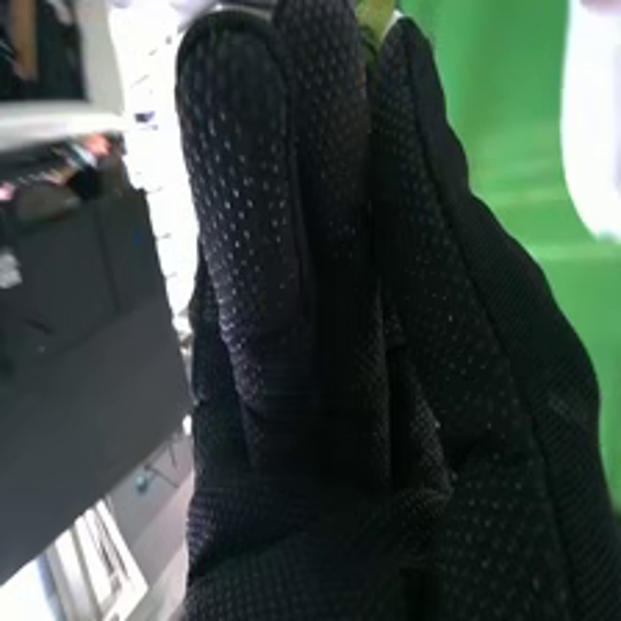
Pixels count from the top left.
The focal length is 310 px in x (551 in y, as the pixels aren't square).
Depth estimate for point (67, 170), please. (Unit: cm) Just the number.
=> 73
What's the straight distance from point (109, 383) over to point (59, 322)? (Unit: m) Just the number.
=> 0.13
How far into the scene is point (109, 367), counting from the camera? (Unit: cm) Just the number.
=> 77
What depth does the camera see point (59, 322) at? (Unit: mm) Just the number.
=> 695
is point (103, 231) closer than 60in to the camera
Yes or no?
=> Yes.
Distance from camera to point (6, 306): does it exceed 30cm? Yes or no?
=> Yes.
